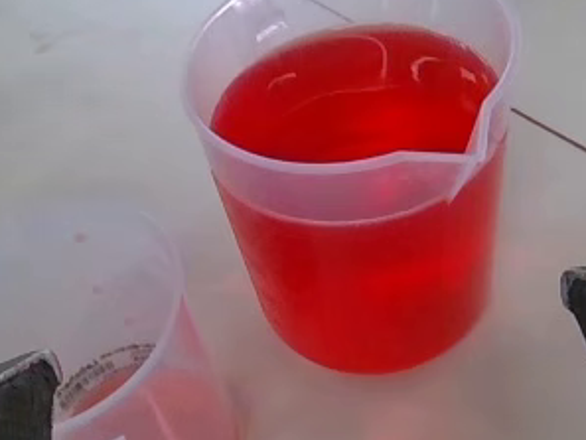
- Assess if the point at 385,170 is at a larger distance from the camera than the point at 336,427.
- No.
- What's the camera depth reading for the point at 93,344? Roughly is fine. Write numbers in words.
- Twenty-four centimetres.
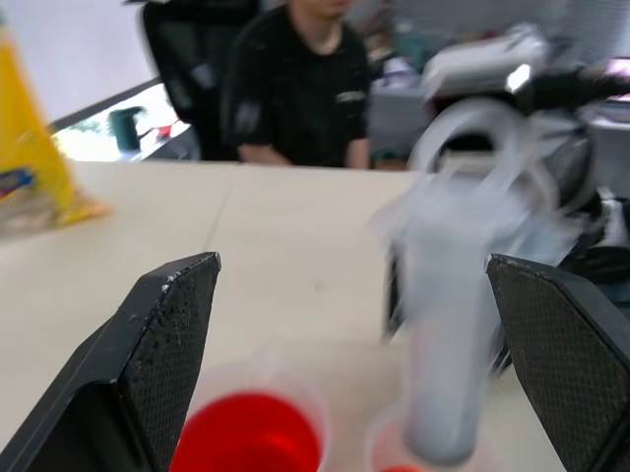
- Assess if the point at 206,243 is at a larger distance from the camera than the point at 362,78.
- No.
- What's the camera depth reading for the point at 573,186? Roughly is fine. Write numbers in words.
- Twenty-eight centimetres.
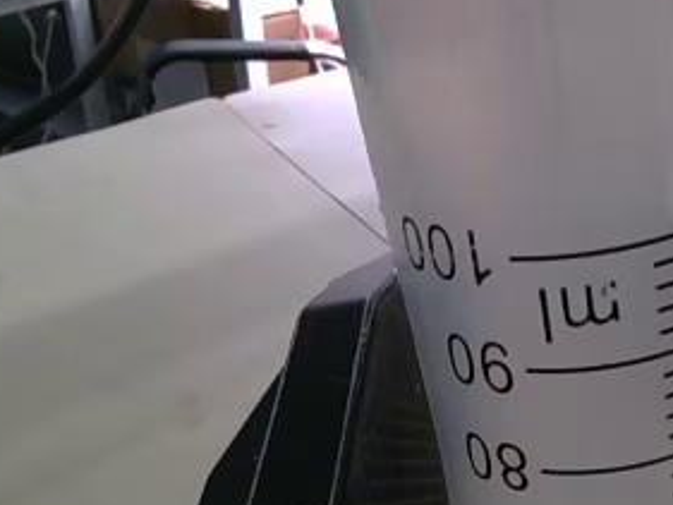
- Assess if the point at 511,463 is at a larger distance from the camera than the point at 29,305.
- No.
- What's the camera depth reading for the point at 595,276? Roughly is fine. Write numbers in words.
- Seven centimetres.
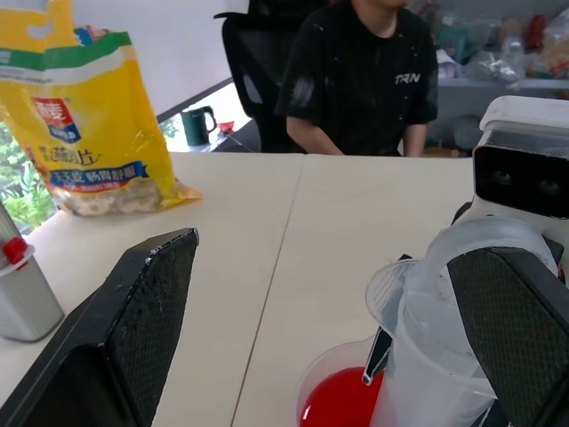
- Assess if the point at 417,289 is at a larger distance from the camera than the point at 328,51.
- No.
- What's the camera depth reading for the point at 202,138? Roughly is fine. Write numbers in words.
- One hundred fifty-seven centimetres.
